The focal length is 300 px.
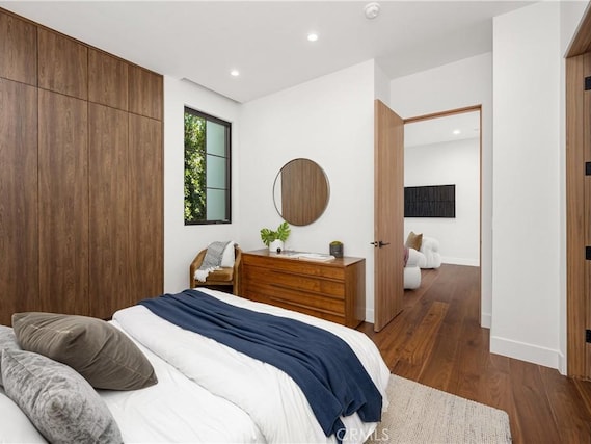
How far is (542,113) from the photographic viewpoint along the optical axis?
2340 millimetres

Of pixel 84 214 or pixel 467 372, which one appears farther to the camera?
pixel 84 214

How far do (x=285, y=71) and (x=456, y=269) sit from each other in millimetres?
5003

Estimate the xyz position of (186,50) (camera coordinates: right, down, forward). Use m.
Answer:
(-1.09, -1.71, 2.94)

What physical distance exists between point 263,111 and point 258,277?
89.3 inches

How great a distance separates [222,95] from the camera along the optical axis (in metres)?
4.11

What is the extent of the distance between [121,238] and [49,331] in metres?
2.29

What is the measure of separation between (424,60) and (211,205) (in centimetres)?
312

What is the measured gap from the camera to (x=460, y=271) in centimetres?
579

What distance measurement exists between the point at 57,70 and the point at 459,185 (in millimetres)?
7145

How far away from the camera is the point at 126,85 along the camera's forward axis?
311 cm

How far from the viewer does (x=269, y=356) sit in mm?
1283

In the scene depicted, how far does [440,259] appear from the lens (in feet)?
21.5

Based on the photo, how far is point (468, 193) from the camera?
21.7ft

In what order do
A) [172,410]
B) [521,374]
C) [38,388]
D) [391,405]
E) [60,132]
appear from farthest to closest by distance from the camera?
1. [60,132]
2. [521,374]
3. [391,405]
4. [172,410]
5. [38,388]

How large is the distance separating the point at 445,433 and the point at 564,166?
201 centimetres

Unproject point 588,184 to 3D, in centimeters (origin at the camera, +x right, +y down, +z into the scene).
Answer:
(202, -26, 208)

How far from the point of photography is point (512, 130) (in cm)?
246

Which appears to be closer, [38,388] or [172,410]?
[38,388]

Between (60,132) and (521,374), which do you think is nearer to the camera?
(521,374)

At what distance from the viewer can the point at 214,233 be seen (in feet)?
13.6

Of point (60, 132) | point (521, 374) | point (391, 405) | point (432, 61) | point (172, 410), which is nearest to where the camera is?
point (172, 410)

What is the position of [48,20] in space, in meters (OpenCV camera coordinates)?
(-2.07, -1.68, 2.45)
